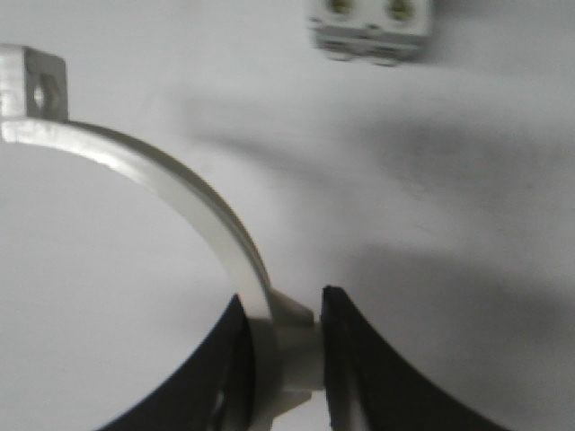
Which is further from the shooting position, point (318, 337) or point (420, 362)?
point (420, 362)

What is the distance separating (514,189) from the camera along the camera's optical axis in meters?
0.179

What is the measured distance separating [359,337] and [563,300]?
139 mm

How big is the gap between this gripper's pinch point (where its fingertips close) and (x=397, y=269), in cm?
8.3

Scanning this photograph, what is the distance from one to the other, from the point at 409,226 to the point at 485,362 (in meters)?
0.066

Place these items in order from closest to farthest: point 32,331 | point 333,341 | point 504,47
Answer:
point 333,341, point 504,47, point 32,331

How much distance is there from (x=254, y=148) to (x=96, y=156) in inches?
3.75

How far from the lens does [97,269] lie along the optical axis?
0.642 ft

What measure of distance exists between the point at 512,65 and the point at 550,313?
10.2cm

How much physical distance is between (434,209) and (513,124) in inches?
1.77

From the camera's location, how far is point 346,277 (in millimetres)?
188

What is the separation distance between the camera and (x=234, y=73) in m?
0.182

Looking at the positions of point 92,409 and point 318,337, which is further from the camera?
point 92,409

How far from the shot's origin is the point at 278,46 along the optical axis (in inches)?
7.06

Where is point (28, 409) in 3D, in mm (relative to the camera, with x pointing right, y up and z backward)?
(-118, -95, -205)

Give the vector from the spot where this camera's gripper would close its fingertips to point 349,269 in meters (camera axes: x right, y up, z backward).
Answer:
(0.024, 0.004, -0.072)

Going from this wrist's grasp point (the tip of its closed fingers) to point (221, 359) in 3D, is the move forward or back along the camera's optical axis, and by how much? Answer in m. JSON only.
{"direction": "back", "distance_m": 0.035}

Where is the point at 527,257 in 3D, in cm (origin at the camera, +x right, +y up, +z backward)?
(9.9, -2.1, -18.2)

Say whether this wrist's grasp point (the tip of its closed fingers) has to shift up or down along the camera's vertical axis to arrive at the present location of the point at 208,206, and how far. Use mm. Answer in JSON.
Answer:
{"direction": "up", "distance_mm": 32}

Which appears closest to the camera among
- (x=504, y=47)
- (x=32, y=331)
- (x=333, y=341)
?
(x=333, y=341)

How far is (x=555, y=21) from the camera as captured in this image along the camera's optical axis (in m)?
0.171

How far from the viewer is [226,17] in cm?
18.0

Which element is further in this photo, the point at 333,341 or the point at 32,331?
the point at 32,331

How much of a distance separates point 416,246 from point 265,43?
10.4 centimetres

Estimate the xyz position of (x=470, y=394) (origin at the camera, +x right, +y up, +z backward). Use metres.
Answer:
(0.079, -0.081, -0.190)

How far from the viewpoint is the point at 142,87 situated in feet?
0.608

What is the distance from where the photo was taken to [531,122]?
17.6 cm
